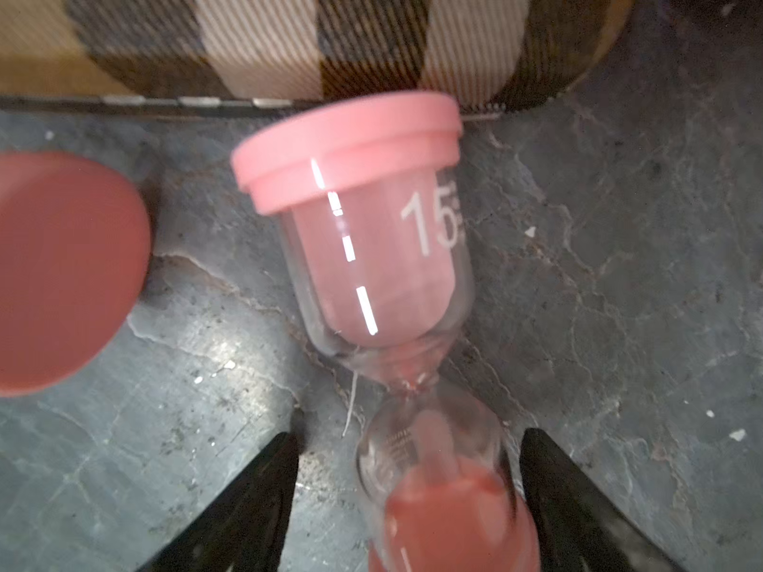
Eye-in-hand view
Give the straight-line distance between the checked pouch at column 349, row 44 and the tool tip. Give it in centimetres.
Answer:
9.6 cm
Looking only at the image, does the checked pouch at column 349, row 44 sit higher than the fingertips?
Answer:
yes
